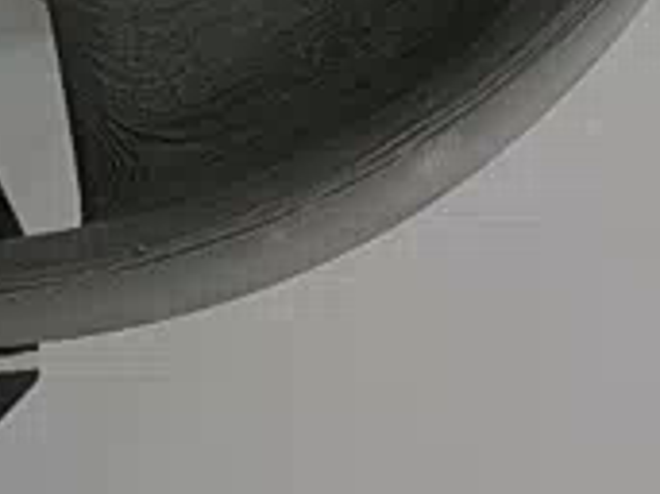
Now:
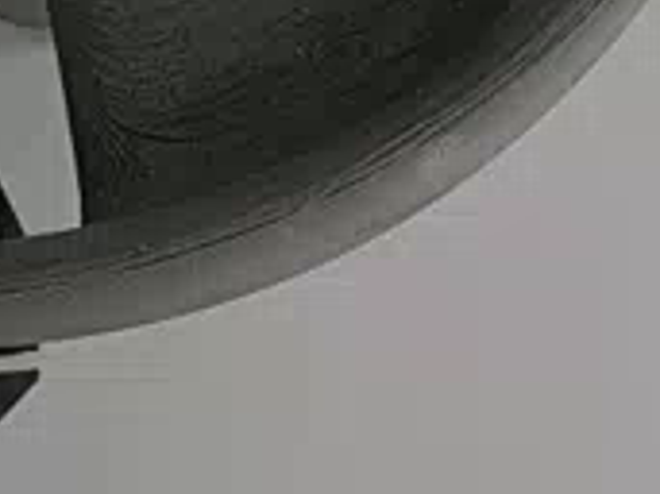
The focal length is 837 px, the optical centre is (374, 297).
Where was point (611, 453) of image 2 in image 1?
[642, 445]
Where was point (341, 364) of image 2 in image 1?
[375, 351]
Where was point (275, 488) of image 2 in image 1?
[309, 472]
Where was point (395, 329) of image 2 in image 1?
[429, 318]
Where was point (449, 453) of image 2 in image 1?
[480, 441]
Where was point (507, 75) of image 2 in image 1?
moved
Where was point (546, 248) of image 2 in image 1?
[580, 240]
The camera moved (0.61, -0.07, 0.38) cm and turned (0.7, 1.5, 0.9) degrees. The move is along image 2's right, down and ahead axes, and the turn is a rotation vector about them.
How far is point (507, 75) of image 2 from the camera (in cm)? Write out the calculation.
Match in image 1: it moved, so can't triangulate
Depth ≈ 11.2 cm
